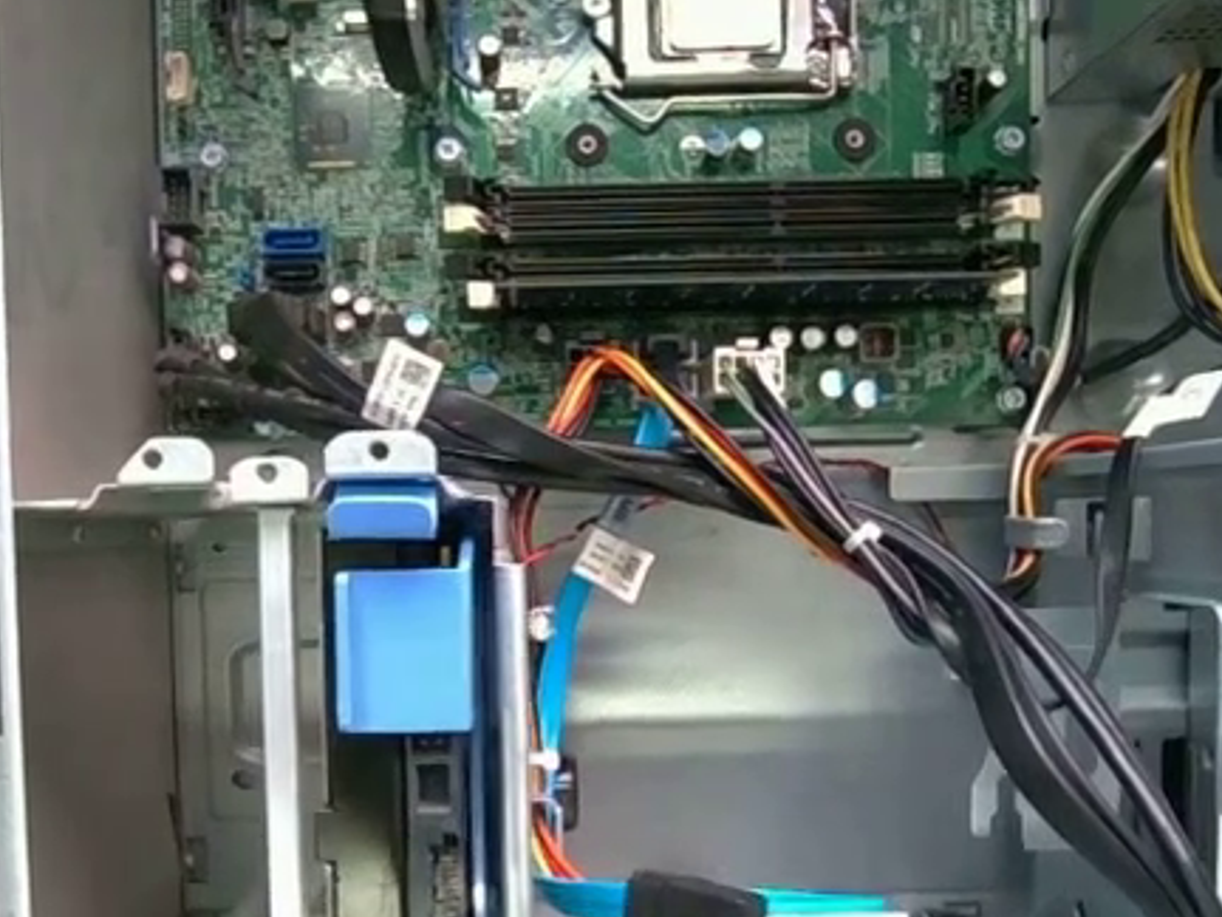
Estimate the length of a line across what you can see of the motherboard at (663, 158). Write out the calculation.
Physical span ≈ 24.3 cm
Endpoints: (162, 158), (1031, 158)
Apparent span = 1031 - 162 = 869 px
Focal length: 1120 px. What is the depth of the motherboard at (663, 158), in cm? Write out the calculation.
Depth = focal length * physical span / apparent span = 1120 * 24.3 / 869 = 31.3 cm
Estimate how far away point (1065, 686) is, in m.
0.236
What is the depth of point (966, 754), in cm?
33.6
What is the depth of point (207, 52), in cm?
31.0
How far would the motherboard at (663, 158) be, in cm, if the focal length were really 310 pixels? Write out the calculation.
Depth = focal length * physical span / apparent span = 310 * 24.3 / 869 = 8.7 cm
